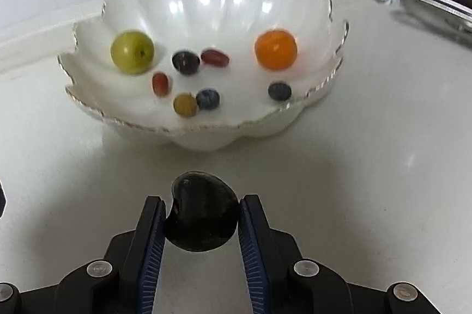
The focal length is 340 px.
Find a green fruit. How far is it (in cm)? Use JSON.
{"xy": [131, 51], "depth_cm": 34.7}
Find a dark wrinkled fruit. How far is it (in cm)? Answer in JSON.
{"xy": [204, 211], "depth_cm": 11.2}
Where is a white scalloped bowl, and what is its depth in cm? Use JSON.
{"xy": [198, 12], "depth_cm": 41.9}
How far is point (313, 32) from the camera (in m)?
0.329
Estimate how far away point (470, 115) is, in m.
0.274
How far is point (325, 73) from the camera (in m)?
0.263
